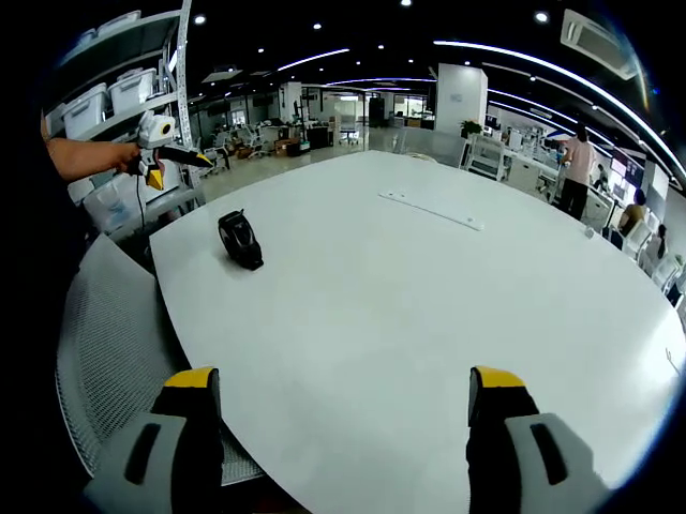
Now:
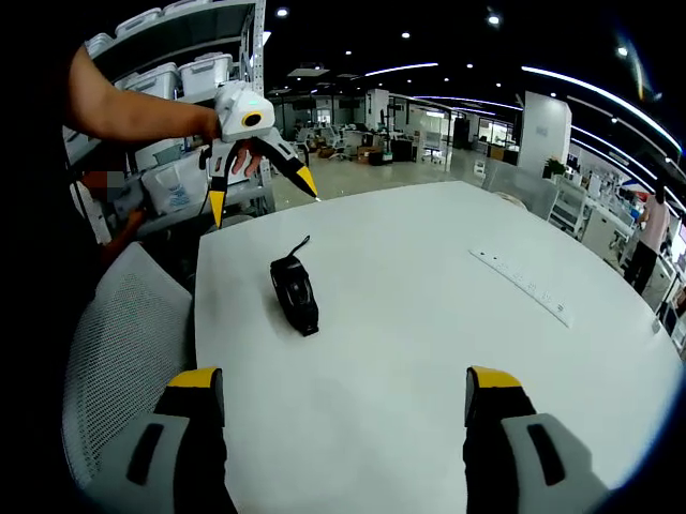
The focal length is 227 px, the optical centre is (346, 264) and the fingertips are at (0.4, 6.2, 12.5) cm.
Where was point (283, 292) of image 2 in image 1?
[231, 238]
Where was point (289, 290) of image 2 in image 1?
[236, 231]
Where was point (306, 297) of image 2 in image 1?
[249, 237]
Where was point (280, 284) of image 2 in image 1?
[228, 230]
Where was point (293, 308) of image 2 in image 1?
[240, 249]
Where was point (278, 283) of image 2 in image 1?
[226, 231]
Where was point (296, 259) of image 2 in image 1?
[238, 212]
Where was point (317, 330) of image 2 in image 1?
[262, 263]
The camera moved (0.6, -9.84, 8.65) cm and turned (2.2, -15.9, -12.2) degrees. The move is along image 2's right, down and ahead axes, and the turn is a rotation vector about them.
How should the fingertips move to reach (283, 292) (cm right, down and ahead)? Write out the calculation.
Match in image 1: (231, 238)
Lens distortion: too large to triangulate
Depth ≈ 30.4 cm
Right of the camera ≈ -8.7 cm
Down from the camera ≈ 3.9 cm
Offset = (right, down, depth) − fingertips = (-8.7, 3.9, 30.4) − (0.4, 6.2, 12.5) = (-9.1, -2.3, 17.9) cm
Is that point where the fingertips would close? no
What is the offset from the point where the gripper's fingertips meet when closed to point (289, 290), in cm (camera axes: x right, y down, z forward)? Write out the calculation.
Match in image 1: (236, 231)
Lens distortion: too large to triangulate
Depth ≈ 29.0 cm
Right of the camera = (x − centre x) × depth / focal length = (289 − 346) × 29.0 / 227 = -7.3 cm
Down from the camera = (y − centre y) × depth / focal length = (290 − 264) × 29.0 / 227 = 3.3 cm
Offset = (right, down, depth) − fingertips = (-7.3, 3.3, 29.0) − (0.4, 6.2, 12.5) = (-7.7, -2.9, 16.5) cm
Is that point where the fingertips would close? no
